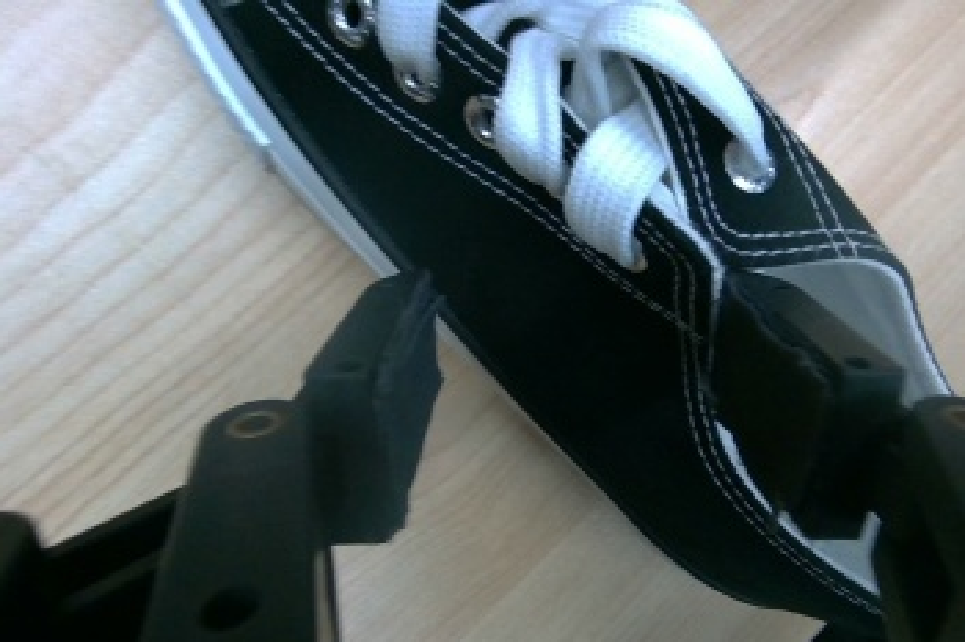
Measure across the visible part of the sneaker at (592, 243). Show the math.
Actual size ≈ 8.1 cm
Edges: (481, 357), (745, 87)
Size in the image = √((745 − 481)² + (357 − 87)²) = 378 px
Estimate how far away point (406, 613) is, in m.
0.157
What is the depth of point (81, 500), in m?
0.140
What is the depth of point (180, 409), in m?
0.143
